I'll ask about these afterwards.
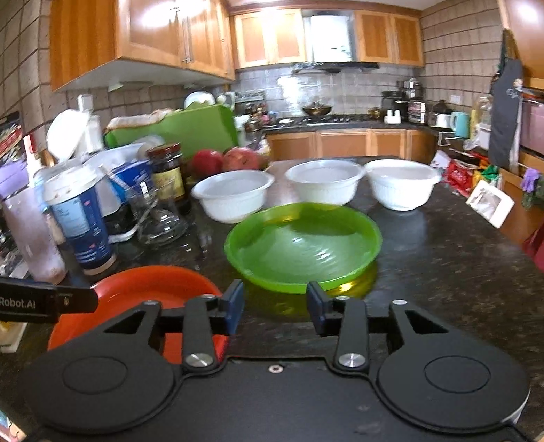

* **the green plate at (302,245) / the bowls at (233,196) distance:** 11.7 cm
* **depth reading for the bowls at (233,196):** 35.9 cm
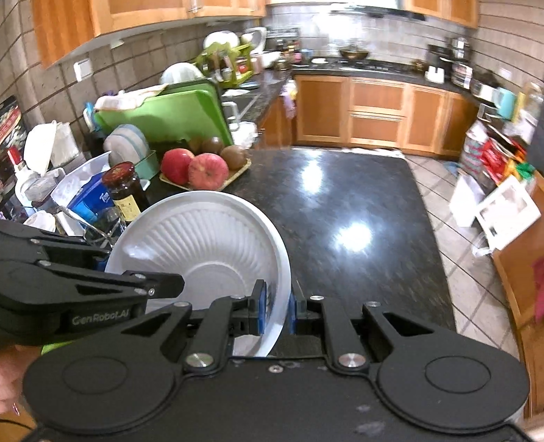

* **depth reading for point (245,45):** 172.9 cm
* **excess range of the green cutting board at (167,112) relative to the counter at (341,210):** 11.4 cm
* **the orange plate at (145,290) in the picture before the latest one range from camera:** 26.9 cm
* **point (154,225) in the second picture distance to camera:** 17.3 cm
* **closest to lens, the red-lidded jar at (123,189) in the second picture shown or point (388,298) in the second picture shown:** point (388,298) in the second picture shown
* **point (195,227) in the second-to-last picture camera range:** 41.7 cm
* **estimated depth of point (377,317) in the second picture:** 7.5 cm
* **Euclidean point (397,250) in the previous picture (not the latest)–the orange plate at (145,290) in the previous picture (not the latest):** 30.9 cm
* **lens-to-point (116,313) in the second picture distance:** 10.7 cm
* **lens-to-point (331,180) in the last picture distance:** 53.8 cm
